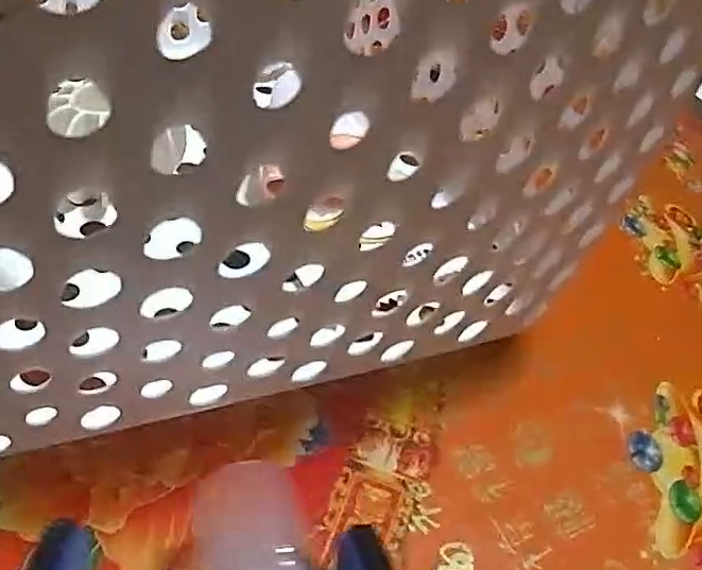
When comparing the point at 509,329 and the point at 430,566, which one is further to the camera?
the point at 509,329

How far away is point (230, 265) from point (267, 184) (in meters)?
0.019

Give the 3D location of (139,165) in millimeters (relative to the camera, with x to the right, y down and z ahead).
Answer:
(-25, -15, 75)

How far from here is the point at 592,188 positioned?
13.6 centimetres

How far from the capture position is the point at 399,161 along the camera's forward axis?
10.3cm

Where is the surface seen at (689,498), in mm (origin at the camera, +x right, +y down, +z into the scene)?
(106, 59, 172)

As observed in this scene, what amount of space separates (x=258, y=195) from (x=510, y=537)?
0.358 feet

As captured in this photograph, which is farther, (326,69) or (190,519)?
(190,519)

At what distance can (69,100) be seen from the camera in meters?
0.067

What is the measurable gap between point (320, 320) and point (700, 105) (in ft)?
1.460

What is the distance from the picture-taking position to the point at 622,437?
7.17 inches

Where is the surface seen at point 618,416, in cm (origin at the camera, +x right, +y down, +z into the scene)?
(8.4, 3.7, 18.8)

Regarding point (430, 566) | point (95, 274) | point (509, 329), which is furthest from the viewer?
point (509, 329)

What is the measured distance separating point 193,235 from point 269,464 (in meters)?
0.074

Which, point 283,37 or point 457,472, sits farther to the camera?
point 457,472

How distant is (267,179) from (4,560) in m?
0.099

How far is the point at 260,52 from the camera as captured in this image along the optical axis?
7.1 centimetres

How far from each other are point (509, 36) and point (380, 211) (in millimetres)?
35

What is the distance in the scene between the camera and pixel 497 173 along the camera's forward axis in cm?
11.3

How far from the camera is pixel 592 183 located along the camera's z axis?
133 millimetres

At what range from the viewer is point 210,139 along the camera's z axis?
0.078 meters

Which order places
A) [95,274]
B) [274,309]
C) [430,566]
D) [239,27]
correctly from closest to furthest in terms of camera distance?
1. [239,27]
2. [95,274]
3. [274,309]
4. [430,566]

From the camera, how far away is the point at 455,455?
0.164m
